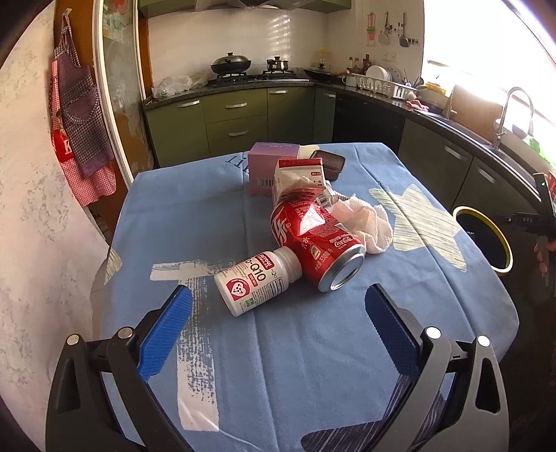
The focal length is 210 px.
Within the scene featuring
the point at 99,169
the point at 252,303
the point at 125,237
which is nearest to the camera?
the point at 252,303

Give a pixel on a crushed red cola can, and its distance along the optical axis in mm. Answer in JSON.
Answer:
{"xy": [316, 239], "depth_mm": 210}

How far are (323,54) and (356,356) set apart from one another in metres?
2.366

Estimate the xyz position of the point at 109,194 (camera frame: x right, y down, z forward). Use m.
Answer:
(-0.807, -0.170, 0.803)

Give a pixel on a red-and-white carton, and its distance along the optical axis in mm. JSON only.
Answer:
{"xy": [300, 179], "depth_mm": 218}

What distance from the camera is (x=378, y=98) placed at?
927 millimetres

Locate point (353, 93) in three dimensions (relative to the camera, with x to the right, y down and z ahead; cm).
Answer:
(47.8, -82.2, 104.7)

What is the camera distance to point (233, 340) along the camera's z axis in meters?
0.188

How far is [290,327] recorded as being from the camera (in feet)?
0.653

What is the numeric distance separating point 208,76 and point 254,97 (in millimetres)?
573

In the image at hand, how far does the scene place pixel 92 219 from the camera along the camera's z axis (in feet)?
2.683

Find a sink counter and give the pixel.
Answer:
(462, 125)

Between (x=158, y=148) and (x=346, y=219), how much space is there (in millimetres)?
1474

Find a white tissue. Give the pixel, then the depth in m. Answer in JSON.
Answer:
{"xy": [368, 222], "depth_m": 0.265}

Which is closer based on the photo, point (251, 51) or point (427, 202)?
point (427, 202)

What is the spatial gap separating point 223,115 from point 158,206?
1.236m

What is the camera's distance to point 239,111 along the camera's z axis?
1.331m

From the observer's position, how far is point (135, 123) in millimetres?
948

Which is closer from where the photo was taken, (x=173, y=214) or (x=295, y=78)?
(x=173, y=214)

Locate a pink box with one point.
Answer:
[272,167]

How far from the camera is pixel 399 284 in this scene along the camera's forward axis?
0.227 metres

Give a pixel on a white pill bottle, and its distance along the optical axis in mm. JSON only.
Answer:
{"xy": [256, 282], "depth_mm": 192}

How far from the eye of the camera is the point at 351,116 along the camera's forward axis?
3.805 feet
